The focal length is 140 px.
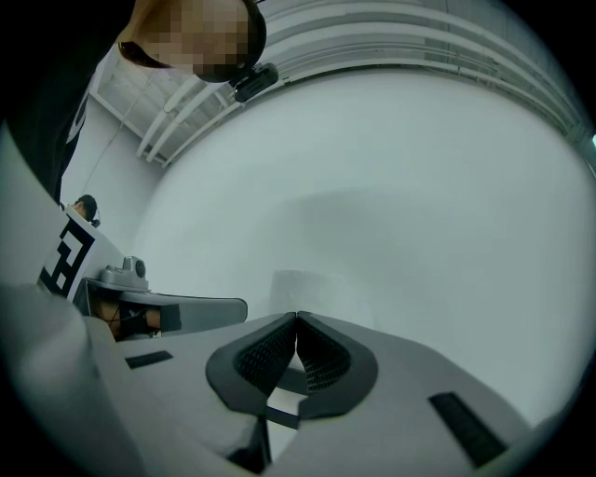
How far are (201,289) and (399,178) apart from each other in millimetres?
525

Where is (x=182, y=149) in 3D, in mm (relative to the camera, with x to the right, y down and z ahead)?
(-1357, -1042, 1209)

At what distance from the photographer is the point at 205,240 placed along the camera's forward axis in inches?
14.73

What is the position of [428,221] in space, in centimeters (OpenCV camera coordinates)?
(22.3, -2.9, 19.0)

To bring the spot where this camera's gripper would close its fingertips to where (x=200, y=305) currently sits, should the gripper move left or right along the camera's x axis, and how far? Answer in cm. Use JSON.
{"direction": "left", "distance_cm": 7.7}

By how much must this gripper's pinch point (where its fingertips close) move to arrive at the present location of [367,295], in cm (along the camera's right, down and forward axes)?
(11.0, 3.3, 8.3)

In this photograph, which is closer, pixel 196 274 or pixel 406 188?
pixel 406 188

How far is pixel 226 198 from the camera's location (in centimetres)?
40.8

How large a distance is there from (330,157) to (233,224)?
30.0cm

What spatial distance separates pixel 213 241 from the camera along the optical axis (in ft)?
1.167

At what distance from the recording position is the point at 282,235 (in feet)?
0.918

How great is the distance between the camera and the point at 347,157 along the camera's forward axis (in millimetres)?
298

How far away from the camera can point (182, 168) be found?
35.81 inches

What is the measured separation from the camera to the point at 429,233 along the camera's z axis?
7.21 inches

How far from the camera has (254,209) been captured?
1.113ft

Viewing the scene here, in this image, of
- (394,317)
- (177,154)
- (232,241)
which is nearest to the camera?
(394,317)

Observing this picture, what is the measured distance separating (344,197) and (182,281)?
0.512 meters

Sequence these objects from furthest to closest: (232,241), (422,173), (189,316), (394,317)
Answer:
1. (232,241)
2. (422,173)
3. (394,317)
4. (189,316)

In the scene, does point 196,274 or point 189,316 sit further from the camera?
point 196,274

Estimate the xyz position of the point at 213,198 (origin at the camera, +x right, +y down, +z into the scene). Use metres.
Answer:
(-0.300, -0.139, 0.444)

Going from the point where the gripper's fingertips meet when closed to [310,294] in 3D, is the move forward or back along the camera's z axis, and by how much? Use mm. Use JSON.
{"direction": "forward", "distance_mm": 111}

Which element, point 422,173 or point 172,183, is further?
point 172,183

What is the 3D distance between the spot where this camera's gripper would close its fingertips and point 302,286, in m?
0.124

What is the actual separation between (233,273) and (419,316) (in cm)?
35.2

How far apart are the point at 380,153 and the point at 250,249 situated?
1.216 feet

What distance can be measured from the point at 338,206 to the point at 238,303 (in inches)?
9.00

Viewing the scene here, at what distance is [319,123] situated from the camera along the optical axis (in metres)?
0.404
